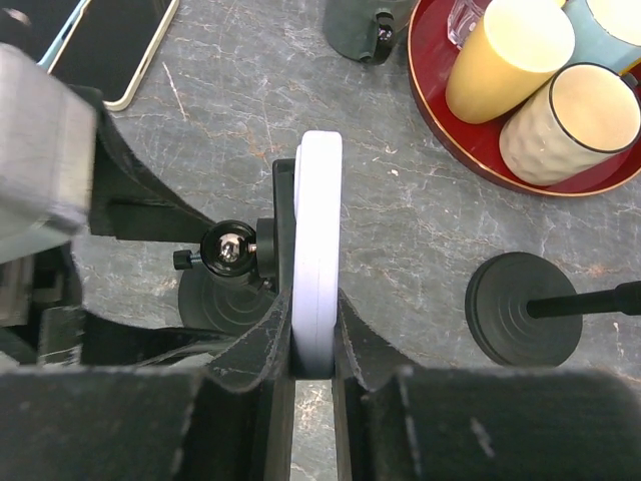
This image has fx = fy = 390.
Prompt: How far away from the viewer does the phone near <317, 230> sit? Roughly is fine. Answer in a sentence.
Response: Along the camera's viewing axis, the phone near <317, 230> is 5in out.

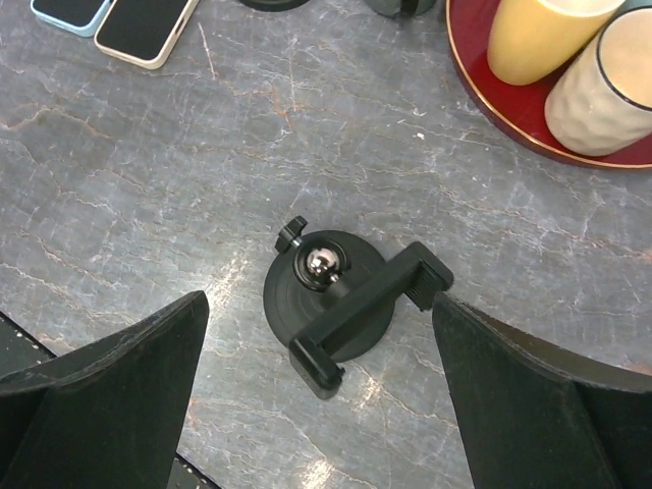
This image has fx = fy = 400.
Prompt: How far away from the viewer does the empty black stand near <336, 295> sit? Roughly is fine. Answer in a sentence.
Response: Along the camera's viewing axis, the empty black stand near <336, 295> is 6in out.

